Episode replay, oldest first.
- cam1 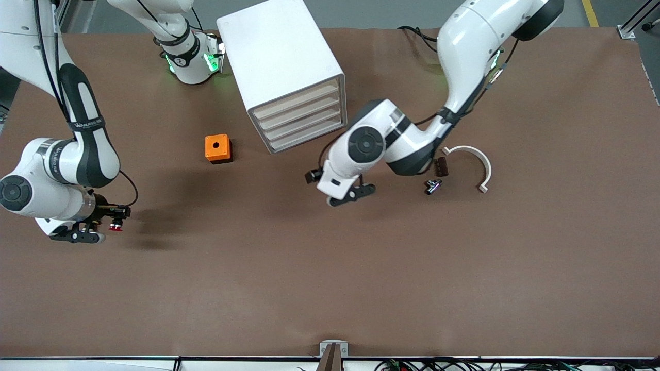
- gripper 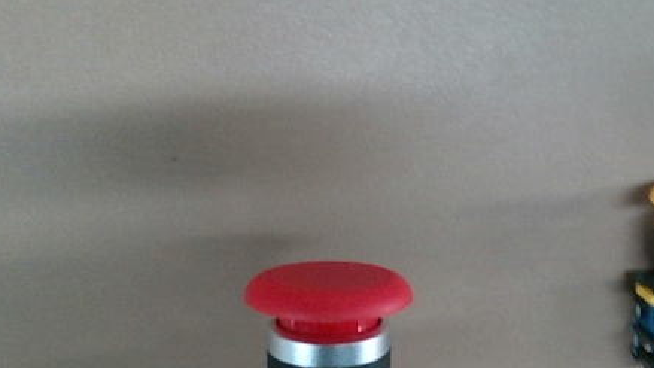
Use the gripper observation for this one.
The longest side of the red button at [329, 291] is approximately 3.7 cm.
